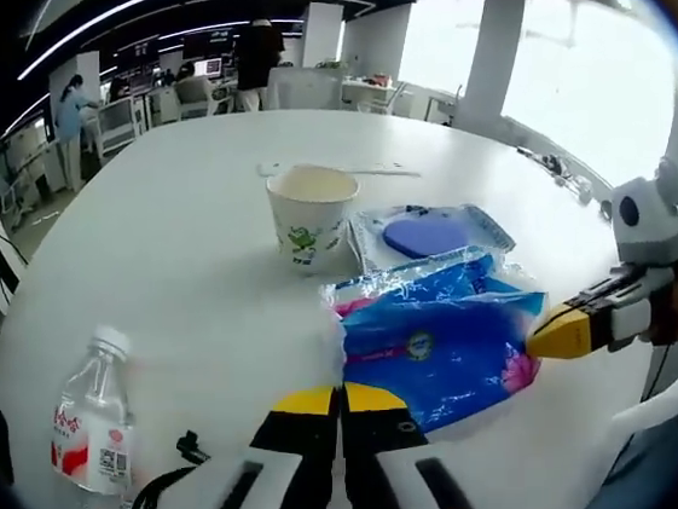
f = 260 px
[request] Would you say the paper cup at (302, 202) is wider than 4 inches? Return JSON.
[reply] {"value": false}
